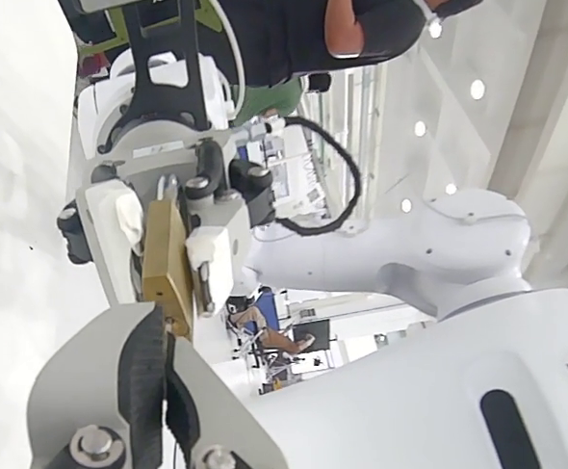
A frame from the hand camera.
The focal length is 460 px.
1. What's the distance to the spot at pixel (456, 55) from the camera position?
~5821 millimetres
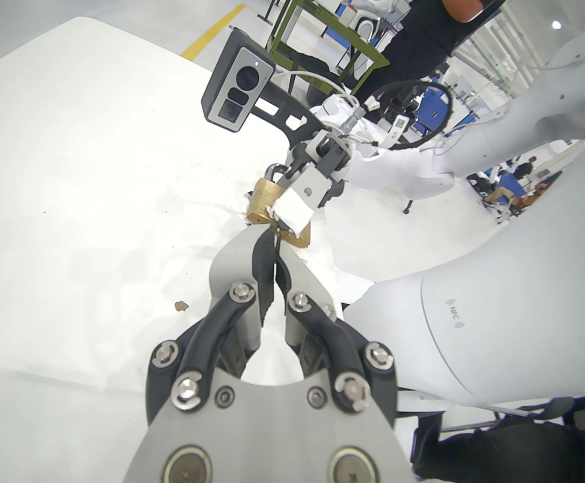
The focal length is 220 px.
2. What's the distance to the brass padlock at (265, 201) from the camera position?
~134 millimetres
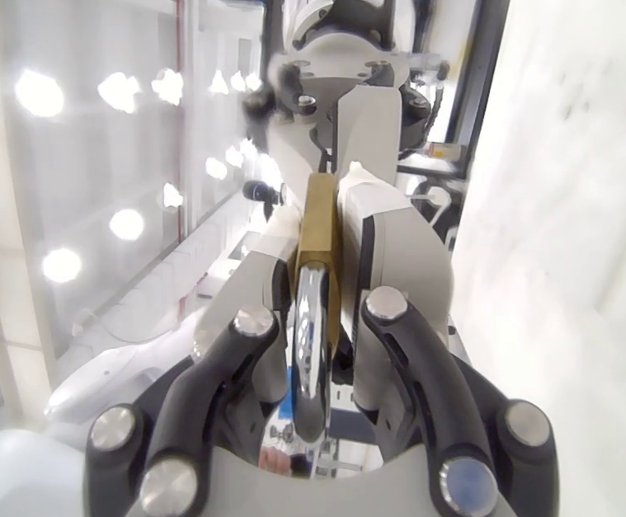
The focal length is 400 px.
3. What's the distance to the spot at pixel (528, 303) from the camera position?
~327 millimetres
